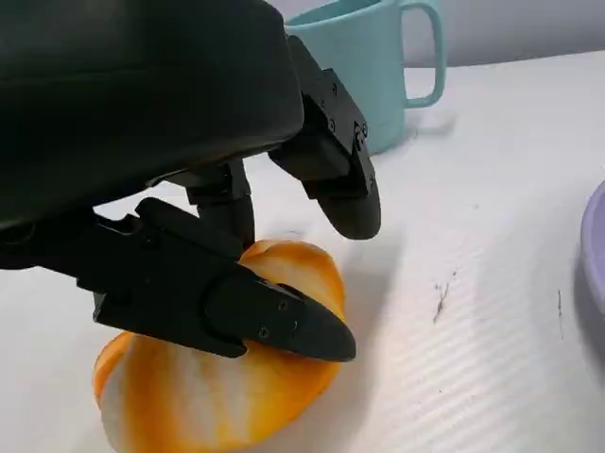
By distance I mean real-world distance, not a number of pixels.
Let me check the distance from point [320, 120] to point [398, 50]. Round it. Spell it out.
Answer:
sixteen centimetres
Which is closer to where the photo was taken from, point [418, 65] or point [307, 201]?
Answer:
point [307, 201]
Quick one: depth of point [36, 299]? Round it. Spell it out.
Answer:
twenty-four centimetres
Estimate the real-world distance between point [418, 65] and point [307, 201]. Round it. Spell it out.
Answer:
twenty-six centimetres
